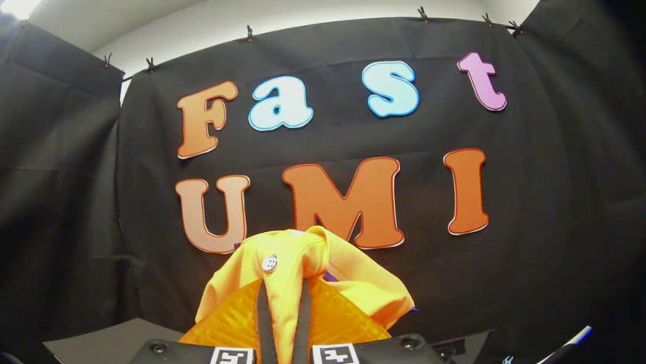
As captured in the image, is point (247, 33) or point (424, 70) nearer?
point (424, 70)

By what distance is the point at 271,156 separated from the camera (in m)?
0.900

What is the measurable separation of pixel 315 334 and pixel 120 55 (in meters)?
3.160

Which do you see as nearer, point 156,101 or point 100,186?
point 100,186

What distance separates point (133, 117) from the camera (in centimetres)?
99.4

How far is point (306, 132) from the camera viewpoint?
0.903m

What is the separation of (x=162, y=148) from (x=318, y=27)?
994mm

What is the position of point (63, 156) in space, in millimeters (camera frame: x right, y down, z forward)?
(-1016, -110, 621)

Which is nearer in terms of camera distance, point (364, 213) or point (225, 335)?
point (225, 335)

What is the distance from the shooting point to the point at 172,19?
1.731m

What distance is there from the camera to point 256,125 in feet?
3.090

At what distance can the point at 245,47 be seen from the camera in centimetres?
105.6

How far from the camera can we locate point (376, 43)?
0.948 metres

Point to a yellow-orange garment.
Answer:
(301, 273)

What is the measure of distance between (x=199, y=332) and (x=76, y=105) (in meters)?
1.284

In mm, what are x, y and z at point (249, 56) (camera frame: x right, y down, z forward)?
(-324, -678, 1037)

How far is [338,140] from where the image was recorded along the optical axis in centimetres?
87.1

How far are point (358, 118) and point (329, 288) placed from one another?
0.833 meters
